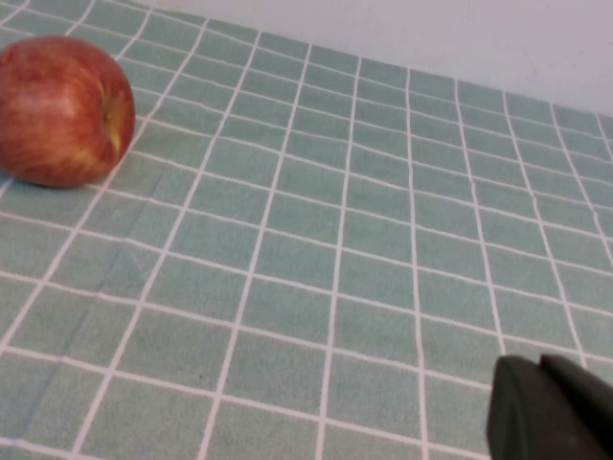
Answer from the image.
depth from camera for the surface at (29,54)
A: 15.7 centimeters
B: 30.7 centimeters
B
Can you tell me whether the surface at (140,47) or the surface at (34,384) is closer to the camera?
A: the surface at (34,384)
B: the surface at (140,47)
A
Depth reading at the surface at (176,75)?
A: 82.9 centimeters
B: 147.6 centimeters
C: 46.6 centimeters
C
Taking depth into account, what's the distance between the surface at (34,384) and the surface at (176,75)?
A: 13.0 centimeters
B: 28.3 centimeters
B
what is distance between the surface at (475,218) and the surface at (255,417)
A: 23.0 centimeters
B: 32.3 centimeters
A
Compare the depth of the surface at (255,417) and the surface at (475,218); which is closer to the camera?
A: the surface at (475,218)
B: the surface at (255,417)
B
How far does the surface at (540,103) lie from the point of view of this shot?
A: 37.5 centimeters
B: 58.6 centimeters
B
